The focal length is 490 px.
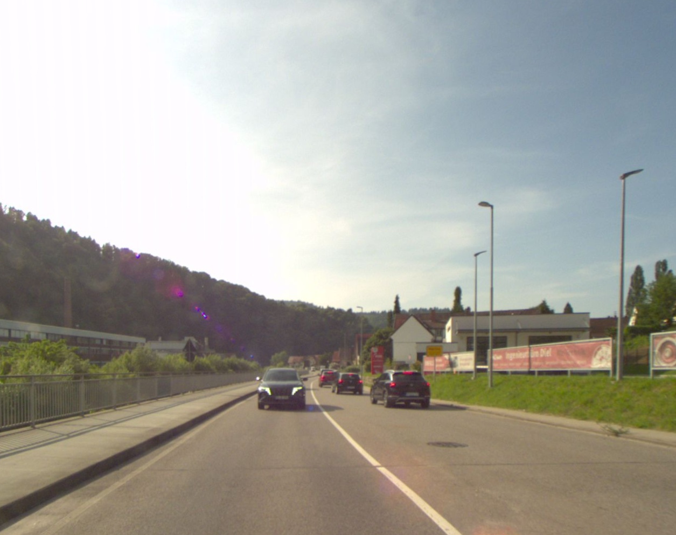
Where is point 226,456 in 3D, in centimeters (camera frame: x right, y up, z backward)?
(-217, -360, -876)

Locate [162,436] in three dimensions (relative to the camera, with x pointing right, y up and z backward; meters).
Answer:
(-3.93, -3.69, -10.03)

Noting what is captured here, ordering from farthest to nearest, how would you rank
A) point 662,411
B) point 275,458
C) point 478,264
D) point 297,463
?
point 478,264, point 662,411, point 275,458, point 297,463

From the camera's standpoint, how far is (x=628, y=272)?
1565cm

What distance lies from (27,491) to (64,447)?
3.23 m

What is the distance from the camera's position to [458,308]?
54.5m

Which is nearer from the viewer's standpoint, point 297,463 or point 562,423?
point 297,463

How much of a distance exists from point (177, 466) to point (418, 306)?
74587 mm

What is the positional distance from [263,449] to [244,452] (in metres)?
0.40

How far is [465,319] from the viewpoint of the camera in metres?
54.2

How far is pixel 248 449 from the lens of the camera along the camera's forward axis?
9.51 meters

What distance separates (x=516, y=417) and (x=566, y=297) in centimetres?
4693

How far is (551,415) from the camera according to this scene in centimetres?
1049

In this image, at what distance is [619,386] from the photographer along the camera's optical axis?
13.3 meters

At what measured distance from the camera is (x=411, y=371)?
60.2 ft

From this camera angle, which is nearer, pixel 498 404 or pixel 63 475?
pixel 63 475

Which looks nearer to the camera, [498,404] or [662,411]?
[662,411]

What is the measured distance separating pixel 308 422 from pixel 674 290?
290 feet

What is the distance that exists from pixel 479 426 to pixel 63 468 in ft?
22.9

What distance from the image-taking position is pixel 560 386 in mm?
15362

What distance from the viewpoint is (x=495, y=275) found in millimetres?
21964

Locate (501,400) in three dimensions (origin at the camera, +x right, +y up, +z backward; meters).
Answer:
(4.31, -3.62, -13.39)

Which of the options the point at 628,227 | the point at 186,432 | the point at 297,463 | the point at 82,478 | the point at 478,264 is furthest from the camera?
the point at 478,264
